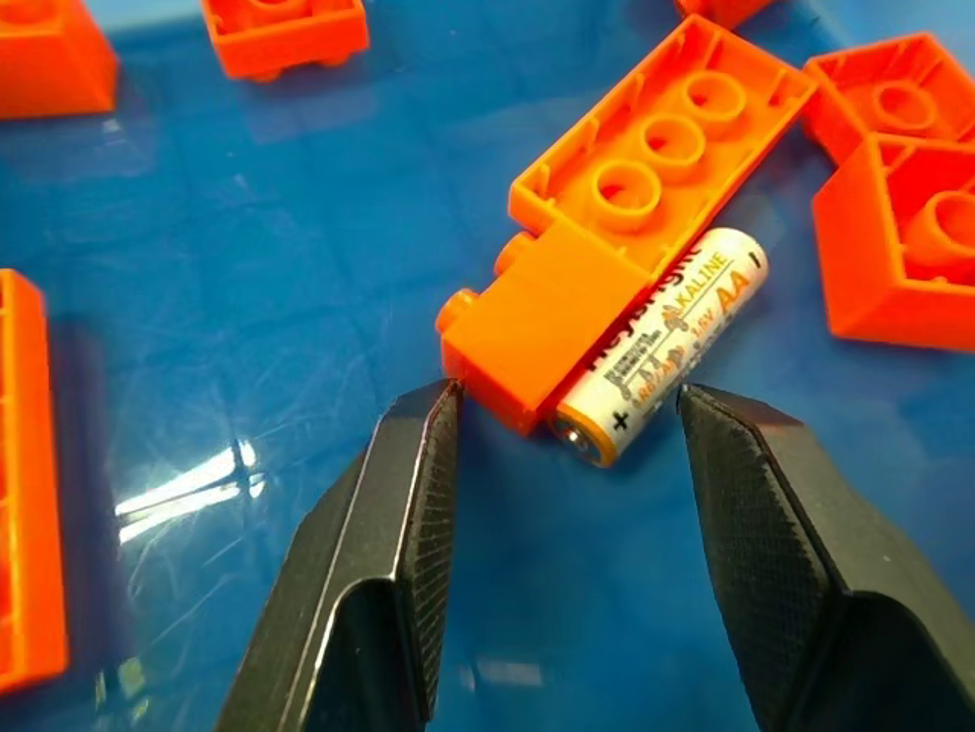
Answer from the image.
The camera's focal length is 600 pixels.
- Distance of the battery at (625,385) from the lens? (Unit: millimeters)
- 97 millimeters
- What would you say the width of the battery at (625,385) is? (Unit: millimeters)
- 14 millimeters
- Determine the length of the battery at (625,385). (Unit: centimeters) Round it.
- 5 centimeters
